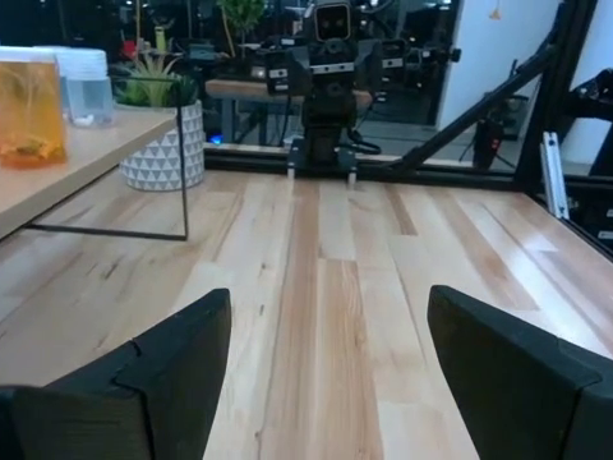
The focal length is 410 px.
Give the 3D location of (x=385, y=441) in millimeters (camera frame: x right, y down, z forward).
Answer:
(50, 135, 263)

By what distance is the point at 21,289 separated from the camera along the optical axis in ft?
1.228

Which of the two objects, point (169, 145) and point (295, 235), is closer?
point (295, 235)

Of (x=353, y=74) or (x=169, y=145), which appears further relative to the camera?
(x=169, y=145)

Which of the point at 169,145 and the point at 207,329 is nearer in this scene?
the point at 207,329

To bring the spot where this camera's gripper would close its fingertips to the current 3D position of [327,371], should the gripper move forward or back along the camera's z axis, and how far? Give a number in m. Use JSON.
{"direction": "forward", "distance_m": 0.206}

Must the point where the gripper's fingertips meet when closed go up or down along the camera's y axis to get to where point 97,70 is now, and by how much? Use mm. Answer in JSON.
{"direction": "up", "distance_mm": 153}

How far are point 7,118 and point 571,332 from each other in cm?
47.1

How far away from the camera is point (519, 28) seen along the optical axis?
3.580m

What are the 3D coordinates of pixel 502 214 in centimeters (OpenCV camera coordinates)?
(30.1, -2.4, 64.5)

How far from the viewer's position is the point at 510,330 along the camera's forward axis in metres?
0.079

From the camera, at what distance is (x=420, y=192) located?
2.314ft

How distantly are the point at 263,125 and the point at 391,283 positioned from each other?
6.893 ft

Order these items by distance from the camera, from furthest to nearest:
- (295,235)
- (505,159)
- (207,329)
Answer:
(505,159), (295,235), (207,329)

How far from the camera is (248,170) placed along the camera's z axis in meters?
0.742

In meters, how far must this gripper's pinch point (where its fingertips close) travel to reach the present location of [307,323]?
0.263

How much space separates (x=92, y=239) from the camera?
47.2cm

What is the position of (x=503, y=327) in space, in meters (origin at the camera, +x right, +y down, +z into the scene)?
(0.038, 0.019, 0.080)

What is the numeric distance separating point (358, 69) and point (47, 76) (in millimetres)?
383

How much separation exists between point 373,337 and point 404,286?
0.097 m

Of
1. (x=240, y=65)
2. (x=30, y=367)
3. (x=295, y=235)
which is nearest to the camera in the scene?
(x=30, y=367)

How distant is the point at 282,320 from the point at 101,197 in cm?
37.6

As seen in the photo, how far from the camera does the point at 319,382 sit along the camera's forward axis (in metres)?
0.304

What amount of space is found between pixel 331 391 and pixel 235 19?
232.2 cm

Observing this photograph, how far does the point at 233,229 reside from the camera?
525 mm

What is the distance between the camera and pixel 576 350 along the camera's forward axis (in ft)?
0.234

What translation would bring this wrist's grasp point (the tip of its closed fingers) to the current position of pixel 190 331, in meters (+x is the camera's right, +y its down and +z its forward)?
(-0.028, -0.001, -0.032)
